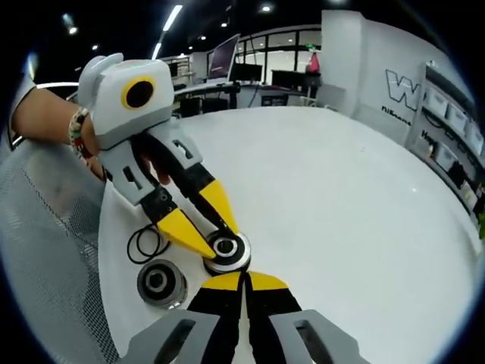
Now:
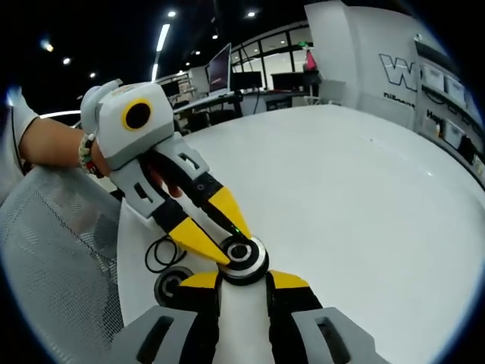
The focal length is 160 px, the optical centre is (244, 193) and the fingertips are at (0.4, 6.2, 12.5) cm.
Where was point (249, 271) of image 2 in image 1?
[234, 266]
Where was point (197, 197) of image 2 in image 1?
[187, 187]
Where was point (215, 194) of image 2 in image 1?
[206, 186]
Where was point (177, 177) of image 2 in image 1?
[169, 164]
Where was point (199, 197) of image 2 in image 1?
[191, 188]
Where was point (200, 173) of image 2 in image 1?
[193, 163]
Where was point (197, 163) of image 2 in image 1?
[191, 152]
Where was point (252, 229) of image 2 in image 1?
[240, 225]
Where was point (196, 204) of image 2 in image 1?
[184, 194]
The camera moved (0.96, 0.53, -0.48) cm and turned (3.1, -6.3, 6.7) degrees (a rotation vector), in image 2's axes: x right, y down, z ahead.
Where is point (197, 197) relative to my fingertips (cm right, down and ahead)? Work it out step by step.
In image 1: (187, 187)
Lens distortion: small
Corrected for the turn = (187, 187) rotated by (-3.1, 6.3, -6.7) degrees = (206, 201)
Shift in x = 206 - 197 = 9 px, too small to triangulate
Estimated depth: about 13.6 cm
Right of the camera = (x - centre x) * depth / focal length = (197 - 244) * 13.6 / 160 = -4.0 cm
Down from the camera = (y - centre y) * depth / focal length = (197 - 193) * 13.6 / 160 = 0.3 cm
From the fingertips = (right, down, depth) - fingertips = (-4.0, 0.3, 13.6) - (0.4, 6.2, 12.5) = (-4.4, -5.9, 1.1) cm
If I closed now, would that point be between the fingertips? no
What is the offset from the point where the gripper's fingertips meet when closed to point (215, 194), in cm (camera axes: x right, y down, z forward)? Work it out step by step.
In image 1: (206, 186)
Lens distortion: small
Corrected for the turn = (206, 186) rotated by (-3.1, 6.3, -6.7) degrees = (224, 198)
Shift in x = 224 - 215 = 9 px, too small to triangulate
Estimated depth: about 13.3 cm
Right of the camera = (x - centre x) * depth / focal length = (215 - 244) * 13.3 / 160 = -2.4 cm
Down from the camera = (y - centre y) * depth / focal length = (194 - 193) * 13.3 / 160 = 0.1 cm
From the fingertips = (right, down, depth) - fingertips = (-2.4, 0.1, 13.3) - (0.4, 6.2, 12.5) = (-2.8, -6.1, 0.8) cm
If I closed now, would that point be between the fingertips? no
